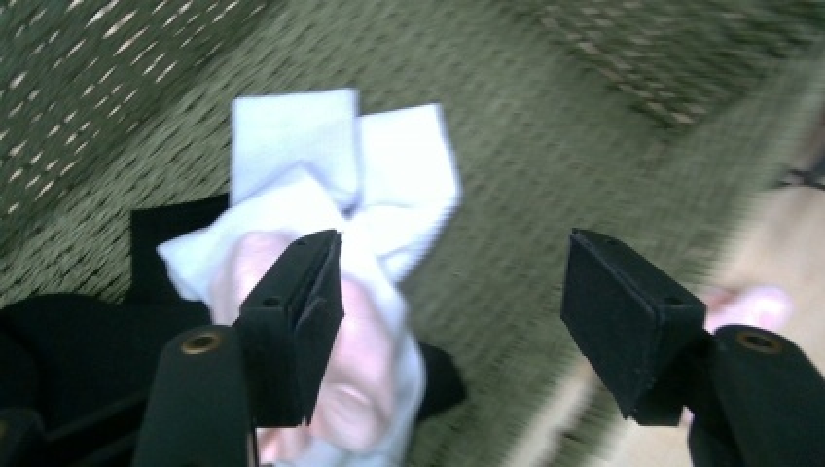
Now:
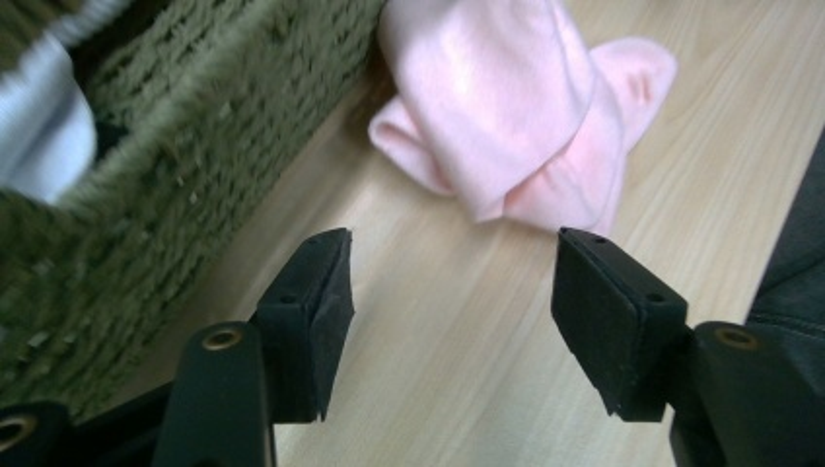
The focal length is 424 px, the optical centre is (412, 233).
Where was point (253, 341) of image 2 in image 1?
on the gripper
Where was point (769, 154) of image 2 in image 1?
out of view
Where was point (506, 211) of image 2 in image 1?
hidden
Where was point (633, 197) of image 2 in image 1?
hidden
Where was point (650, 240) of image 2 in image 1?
hidden
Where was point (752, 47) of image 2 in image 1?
out of view
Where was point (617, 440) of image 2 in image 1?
out of view
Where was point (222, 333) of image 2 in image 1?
on the gripper
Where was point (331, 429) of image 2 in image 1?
out of view
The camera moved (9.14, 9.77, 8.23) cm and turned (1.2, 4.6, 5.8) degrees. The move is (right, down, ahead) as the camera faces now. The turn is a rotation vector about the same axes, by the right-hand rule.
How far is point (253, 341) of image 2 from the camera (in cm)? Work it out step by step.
In image 1: it moves with the camera, so can't triangulate
Depth by eye ≈ 6.7 cm
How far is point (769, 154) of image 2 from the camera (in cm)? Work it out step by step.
In image 1: out of view, so can't triangulate
Depth by eye ≈ 20.0 cm
